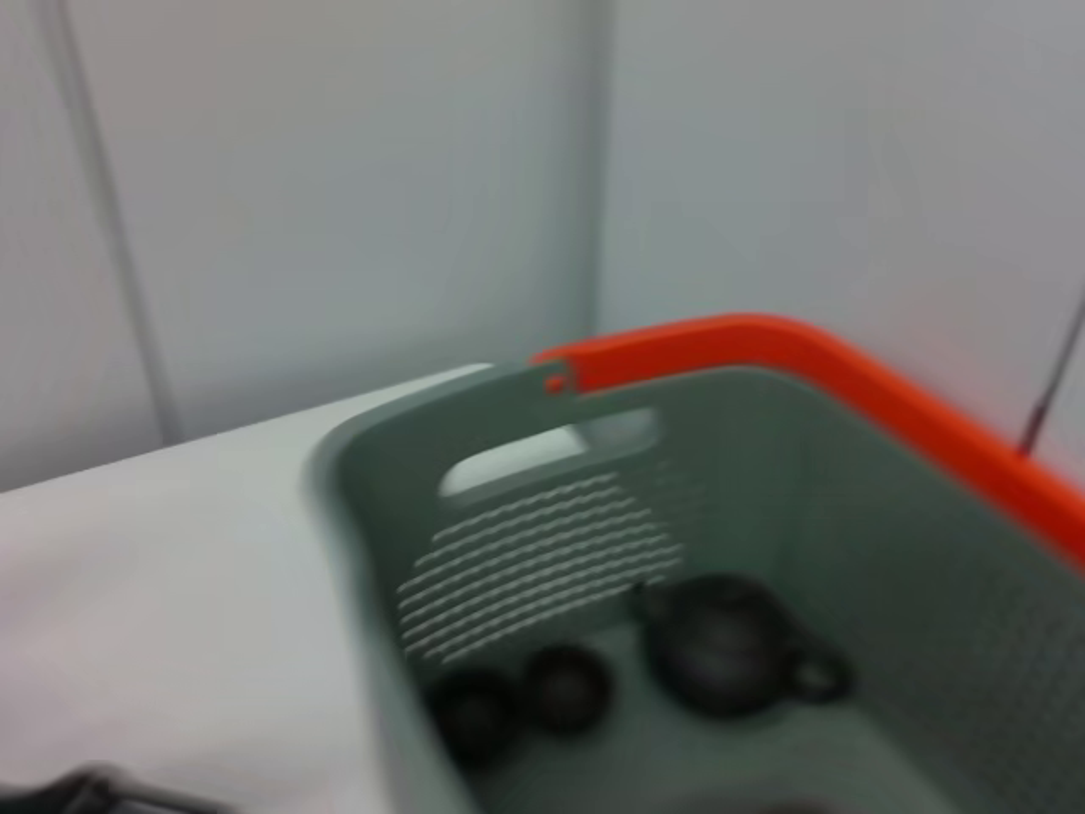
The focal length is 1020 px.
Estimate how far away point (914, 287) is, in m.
0.48
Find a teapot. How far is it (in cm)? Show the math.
Pixel: (724, 648)
Endpoints: (647, 656), (813, 634)
Span in the image = sqrt((813 - 647)**2 + (656 - 634)**2) = 167 px
True span ~ 9.1 cm
Depth = focal length * true span / span in the image = 1020 * 9.1 / 167 = 55.6 cm
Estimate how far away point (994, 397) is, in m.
0.44
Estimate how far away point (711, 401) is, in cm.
50.1
